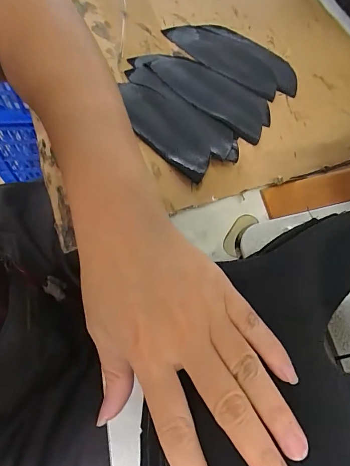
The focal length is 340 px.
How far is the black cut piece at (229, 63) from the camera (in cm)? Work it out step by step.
Edge pixels: (168, 28), (294, 97)
Physical size ≈ 15.0 cm
Size in pixels = √((294 - 168)² + (97 - 28)²) = 144 px
Depth = focal length · physical size / size in pixels = 340 · 15.0 / 144 = 35.4 cm
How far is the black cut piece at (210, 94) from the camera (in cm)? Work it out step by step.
Edge pixels: (135, 58), (258, 141)
Physical size ≈ 14.6 cm
Size in pixels = √((258 - 135)² + (141 - 58)²) = 148 px
Depth = focal length · physical size / size in pixels = 340 · 14.6 / 148 = 33.5 cm
